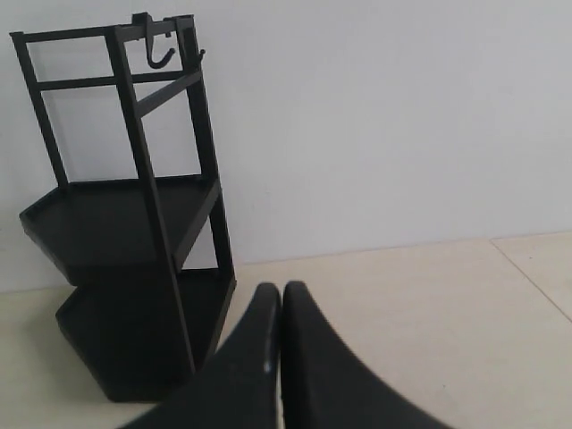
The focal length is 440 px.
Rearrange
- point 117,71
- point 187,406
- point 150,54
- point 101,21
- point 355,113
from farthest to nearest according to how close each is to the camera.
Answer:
point 355,113 > point 101,21 > point 150,54 > point 117,71 > point 187,406

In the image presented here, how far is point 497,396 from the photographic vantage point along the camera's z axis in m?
0.46

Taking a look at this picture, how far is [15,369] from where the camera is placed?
0.56 m

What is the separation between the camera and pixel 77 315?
2.042 ft

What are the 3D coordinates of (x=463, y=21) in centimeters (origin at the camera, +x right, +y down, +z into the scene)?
(23.7, -23.0, 58.9)

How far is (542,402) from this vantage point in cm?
44.4

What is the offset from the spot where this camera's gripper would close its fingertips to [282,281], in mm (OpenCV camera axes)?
(-2, 100, 554)

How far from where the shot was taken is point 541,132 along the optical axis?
66.0 cm

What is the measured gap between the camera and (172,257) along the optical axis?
1.381 feet

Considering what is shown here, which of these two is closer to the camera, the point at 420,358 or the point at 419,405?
the point at 419,405

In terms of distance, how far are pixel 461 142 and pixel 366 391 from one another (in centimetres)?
65.0

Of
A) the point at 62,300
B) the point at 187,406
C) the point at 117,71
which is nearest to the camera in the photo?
the point at 187,406

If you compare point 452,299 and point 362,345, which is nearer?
point 362,345

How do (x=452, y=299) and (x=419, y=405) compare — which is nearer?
(x=419, y=405)

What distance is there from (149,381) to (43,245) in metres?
0.19

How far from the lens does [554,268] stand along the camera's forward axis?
2.111ft

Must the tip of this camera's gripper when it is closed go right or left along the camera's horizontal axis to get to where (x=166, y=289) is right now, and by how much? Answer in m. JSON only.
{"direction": "left", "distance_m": 0.113}

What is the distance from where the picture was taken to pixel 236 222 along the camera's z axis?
2.283 feet

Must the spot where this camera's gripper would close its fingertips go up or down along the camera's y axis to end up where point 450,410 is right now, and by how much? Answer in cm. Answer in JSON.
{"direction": "down", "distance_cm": 18.3}

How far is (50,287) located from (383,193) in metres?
0.56

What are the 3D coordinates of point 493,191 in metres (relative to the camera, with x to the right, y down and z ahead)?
(0.329, -0.006, 0.697)

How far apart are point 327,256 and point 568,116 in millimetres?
415

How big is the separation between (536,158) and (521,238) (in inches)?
5.34

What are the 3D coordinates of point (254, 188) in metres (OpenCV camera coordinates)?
(-0.046, -0.011, 0.673)

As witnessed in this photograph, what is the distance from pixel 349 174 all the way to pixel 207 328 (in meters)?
0.30

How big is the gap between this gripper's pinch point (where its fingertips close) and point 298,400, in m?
0.05

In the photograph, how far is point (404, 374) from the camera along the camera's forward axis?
493 mm
